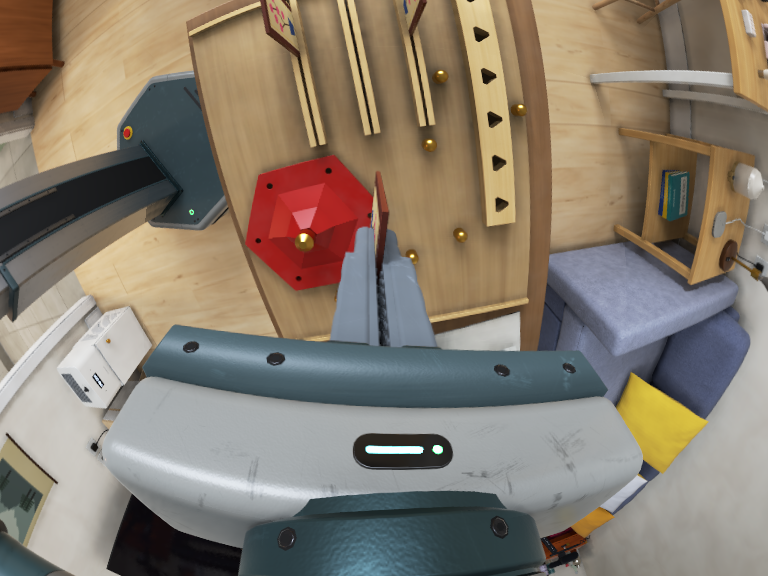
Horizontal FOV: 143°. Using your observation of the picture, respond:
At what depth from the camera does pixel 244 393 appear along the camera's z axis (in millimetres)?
62

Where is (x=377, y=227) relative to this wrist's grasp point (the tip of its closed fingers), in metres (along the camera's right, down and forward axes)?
(0.003, -0.003, -0.044)

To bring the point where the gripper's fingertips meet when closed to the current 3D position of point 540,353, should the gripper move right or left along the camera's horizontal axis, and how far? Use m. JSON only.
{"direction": "right", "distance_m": 0.054}

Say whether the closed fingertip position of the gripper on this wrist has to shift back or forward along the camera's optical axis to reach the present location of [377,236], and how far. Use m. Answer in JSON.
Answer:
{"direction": "back", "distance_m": 0.051}

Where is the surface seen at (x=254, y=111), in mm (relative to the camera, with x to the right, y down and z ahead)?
(-174, -237, 342)

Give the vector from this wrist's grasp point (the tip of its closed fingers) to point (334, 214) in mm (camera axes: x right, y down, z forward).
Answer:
(-61, -71, 200)

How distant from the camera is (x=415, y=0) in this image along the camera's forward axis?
20.6 centimetres

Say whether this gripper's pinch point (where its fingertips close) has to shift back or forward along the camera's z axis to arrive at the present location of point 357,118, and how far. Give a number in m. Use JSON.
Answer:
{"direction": "forward", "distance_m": 0.153}

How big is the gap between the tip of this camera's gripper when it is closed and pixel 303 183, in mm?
238

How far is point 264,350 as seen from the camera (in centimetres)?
7.3

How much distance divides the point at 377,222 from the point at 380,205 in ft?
0.048

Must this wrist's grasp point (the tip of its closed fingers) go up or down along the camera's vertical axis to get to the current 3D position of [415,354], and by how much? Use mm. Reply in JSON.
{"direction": "down", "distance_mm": 46}

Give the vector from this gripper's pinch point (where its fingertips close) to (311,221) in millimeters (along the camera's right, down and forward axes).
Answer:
(-89, -58, 184)

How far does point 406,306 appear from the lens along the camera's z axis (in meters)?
0.119

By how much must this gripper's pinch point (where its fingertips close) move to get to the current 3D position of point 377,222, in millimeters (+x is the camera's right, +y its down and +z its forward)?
(3, -7, -40)

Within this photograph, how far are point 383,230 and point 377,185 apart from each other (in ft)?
0.250

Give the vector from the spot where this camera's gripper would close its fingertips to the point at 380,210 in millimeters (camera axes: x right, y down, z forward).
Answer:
(5, -9, -57)

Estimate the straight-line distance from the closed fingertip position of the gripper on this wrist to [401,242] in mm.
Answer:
248

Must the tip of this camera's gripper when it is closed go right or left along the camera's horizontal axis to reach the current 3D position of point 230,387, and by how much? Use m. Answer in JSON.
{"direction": "left", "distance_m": 0.028}

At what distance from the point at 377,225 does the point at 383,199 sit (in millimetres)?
14
